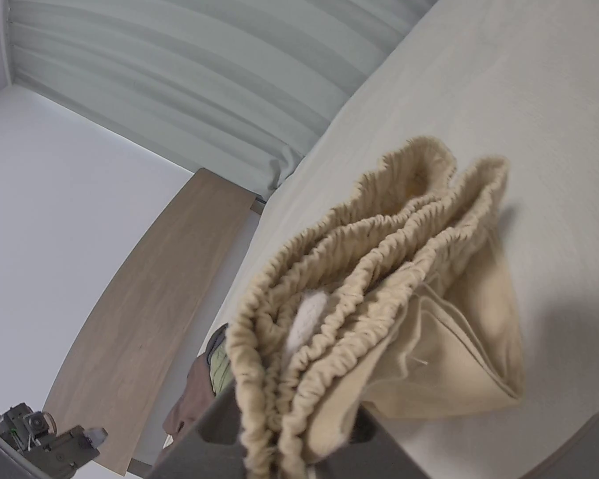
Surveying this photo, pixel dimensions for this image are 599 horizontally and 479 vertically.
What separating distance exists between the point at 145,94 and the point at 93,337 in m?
1.19

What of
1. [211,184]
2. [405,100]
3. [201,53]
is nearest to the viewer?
[405,100]

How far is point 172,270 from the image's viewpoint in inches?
36.68

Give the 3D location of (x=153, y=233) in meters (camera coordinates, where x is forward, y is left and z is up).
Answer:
(0.966, 0.689, 0.029)

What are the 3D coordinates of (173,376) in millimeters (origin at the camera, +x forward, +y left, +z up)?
(737, 483, -537)

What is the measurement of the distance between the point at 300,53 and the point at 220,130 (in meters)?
0.55

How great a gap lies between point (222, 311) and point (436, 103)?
2.777 ft

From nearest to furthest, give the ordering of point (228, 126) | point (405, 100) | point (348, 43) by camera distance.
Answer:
point (405, 100)
point (348, 43)
point (228, 126)

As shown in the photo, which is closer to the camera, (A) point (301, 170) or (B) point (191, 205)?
(A) point (301, 170)

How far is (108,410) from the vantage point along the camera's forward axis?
549 mm

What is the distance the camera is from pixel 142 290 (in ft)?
2.72

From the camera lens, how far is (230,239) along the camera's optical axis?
1.15 m

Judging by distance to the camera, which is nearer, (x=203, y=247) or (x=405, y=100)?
(x=405, y=100)

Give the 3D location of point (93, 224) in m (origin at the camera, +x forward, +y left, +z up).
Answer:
(0.871, 1.007, 0.075)

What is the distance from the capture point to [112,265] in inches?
33.23

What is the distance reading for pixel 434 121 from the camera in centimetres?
23.7

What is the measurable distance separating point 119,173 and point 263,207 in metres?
0.88

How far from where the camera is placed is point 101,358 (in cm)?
63.0

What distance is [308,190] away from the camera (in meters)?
0.63

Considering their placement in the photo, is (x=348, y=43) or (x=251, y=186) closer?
(x=348, y=43)

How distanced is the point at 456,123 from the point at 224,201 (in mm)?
1187

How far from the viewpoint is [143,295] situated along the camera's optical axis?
822 millimetres

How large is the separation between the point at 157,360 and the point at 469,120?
107.8cm
